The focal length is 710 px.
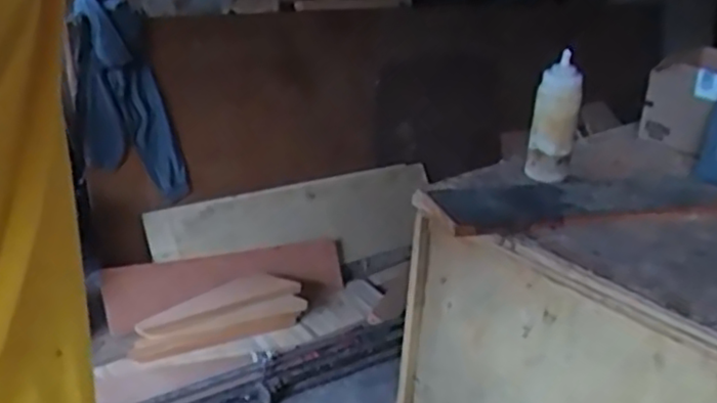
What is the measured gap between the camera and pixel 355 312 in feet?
6.595

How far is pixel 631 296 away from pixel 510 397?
299mm

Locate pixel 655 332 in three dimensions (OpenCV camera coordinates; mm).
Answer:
(352, 156, 841)

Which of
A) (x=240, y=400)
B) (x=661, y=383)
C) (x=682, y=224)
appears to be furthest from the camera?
(x=240, y=400)

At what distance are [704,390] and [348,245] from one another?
149.6cm

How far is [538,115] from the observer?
103.8 centimetres

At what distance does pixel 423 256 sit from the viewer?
1038 mm

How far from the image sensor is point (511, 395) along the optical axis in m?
1.053

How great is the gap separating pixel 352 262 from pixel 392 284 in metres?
0.148

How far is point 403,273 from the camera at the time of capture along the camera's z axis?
6.984 feet

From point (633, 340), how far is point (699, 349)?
0.082 metres

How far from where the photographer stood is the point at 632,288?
0.829 metres

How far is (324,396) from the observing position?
1.776m

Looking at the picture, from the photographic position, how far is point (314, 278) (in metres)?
2.012

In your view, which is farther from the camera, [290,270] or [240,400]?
[290,270]

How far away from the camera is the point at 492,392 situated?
1081mm

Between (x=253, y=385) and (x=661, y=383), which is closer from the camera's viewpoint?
(x=661, y=383)

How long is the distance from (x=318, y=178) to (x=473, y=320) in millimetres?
1050

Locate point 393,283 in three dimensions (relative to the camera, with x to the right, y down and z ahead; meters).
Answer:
(0.108, 0.251, 2.159)

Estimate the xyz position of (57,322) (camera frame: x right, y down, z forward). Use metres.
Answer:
(-0.102, 0.041, 0.241)

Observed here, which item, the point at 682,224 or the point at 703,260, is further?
the point at 682,224

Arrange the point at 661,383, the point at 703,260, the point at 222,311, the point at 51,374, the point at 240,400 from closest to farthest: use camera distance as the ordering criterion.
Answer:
the point at 51,374 < the point at 661,383 < the point at 703,260 < the point at 240,400 < the point at 222,311

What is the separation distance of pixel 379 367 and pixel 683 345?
108.4cm
